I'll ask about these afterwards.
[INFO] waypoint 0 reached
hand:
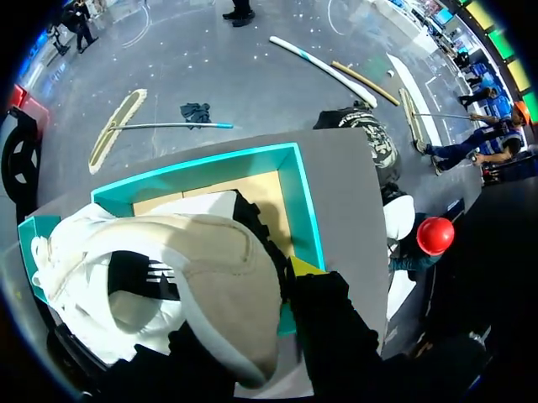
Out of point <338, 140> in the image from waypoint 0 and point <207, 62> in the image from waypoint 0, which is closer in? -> point <338, 140> in the image from waypoint 0
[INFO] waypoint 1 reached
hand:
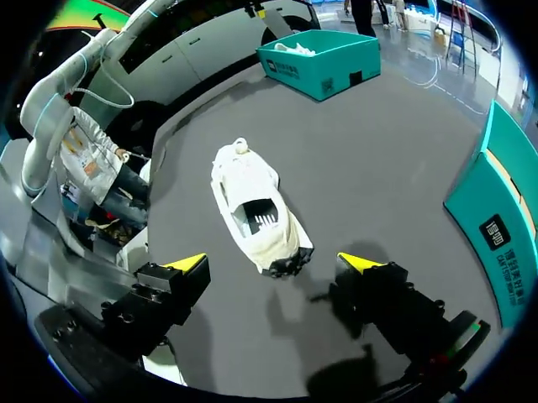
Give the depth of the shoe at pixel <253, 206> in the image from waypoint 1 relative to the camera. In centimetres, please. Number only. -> 28.8
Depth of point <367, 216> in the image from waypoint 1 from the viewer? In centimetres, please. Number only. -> 25.5
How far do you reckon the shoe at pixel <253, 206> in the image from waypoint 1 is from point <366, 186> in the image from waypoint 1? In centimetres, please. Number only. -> 19.8
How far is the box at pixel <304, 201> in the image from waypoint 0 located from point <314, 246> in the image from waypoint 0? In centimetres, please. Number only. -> 6.8
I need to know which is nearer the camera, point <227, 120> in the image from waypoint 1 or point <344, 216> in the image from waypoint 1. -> point <344, 216> in the image from waypoint 1
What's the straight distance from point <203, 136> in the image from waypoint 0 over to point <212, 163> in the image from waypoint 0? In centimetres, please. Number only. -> 103.4
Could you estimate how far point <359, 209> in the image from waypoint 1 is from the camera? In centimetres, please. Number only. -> 26.6
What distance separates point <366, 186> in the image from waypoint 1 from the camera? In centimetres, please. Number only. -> 28.0
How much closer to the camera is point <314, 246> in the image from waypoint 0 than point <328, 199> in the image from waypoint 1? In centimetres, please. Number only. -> 4.5
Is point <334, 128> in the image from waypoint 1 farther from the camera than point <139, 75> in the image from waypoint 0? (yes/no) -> no
